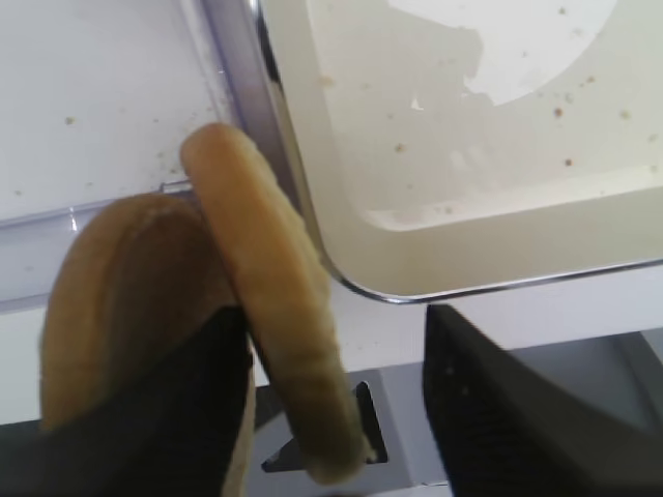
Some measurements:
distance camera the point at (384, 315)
19.6 cm.

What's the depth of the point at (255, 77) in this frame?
14.2 cm.

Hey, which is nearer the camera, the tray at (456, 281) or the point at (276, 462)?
The tray at (456, 281).

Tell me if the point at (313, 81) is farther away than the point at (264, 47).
Yes.

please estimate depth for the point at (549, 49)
13.9 cm.

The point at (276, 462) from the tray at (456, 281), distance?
20.1 cm.

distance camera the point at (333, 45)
13.6 cm.

